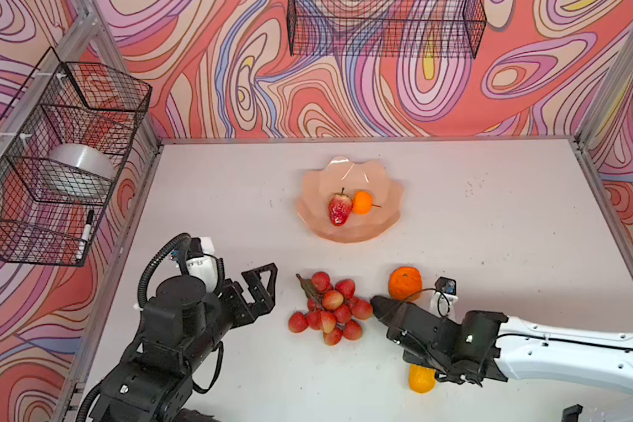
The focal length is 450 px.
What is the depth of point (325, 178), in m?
1.115
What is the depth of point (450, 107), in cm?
121.0
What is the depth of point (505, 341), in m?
0.552
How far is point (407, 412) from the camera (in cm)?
80.2
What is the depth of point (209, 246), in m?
0.659
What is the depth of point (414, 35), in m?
1.052
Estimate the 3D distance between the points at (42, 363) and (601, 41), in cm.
135.3
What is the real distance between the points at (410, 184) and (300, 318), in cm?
42.6
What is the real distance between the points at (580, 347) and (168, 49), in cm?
101.5
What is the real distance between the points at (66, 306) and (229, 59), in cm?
64.0
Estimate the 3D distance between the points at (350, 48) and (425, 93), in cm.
23.6
